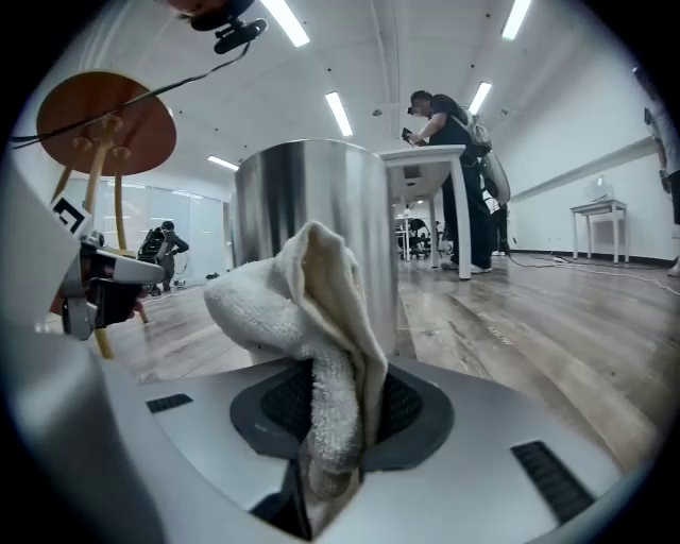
Farther one, the towel at x=319, y=320 or the spot at x=200, y=341? -> The spot at x=200, y=341.
How far back is the spot at x=196, y=305 relative to the spot at x=262, y=305, as seen by the camera? -> 25.3 inches.
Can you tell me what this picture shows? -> A gripper holds a whitish cloth in front of a shiny metal cylinder in a bright room with a wooden floor, tables, a round stool and a few people in the background.
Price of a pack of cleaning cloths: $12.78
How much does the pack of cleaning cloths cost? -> $12.78
Find the distance between the spot at x=486, y=277 and the spot at x=266, y=334. -> 43.8 inches.
Between the spot at x=370, y=133 and the towel at x=319, y=320, how far is it? -> 192.2 inches.
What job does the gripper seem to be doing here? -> It seems to be picking up or moving a cloth near a metal container.
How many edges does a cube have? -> A cube has twelve edges.
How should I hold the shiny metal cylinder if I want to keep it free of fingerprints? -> Hold it with a soft cloth or gloves.
